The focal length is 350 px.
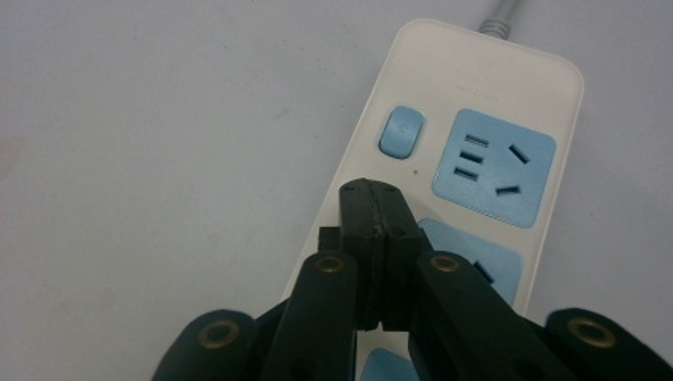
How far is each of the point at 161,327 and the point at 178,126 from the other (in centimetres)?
8.6

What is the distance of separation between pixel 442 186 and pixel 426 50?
52 mm

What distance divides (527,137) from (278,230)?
98 mm

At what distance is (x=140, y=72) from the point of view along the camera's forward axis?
166 mm

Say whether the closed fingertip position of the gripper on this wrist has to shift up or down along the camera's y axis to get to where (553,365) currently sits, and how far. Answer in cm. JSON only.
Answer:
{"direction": "down", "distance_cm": 1.7}

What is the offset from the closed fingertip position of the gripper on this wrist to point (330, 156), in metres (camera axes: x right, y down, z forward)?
(-0.011, -0.021, 0.037)

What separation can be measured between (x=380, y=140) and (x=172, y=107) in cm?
10.3

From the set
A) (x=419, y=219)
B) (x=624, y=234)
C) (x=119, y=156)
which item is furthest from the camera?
(x=119, y=156)

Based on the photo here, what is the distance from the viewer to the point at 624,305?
0.413ft

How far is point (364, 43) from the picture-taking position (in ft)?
0.535

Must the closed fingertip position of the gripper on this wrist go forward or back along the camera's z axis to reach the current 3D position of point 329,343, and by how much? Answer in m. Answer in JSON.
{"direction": "back", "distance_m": 0.062}

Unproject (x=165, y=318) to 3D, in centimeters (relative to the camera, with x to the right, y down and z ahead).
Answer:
(-6.7, 5.0, 13.5)

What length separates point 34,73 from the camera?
170 mm

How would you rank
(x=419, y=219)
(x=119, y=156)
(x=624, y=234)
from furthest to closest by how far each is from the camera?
(x=119, y=156)
(x=624, y=234)
(x=419, y=219)

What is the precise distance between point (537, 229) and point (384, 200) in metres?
0.055

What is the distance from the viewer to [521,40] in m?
0.158

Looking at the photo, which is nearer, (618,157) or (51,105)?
(618,157)

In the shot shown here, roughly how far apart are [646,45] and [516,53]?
0.262 feet

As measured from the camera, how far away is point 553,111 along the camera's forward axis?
4.61 inches

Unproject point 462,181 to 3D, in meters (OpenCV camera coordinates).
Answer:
(0.041, -0.003, 0.112)

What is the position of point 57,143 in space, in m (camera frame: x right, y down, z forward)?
(-0.129, -0.021, 0.159)

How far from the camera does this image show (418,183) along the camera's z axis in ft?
0.372

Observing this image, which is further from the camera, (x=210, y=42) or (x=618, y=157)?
(x=210, y=42)

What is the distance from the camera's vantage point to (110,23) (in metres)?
0.176

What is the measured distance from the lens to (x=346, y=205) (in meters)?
0.085

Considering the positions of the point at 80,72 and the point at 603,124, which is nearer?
the point at 603,124

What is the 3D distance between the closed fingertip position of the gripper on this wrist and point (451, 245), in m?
0.030
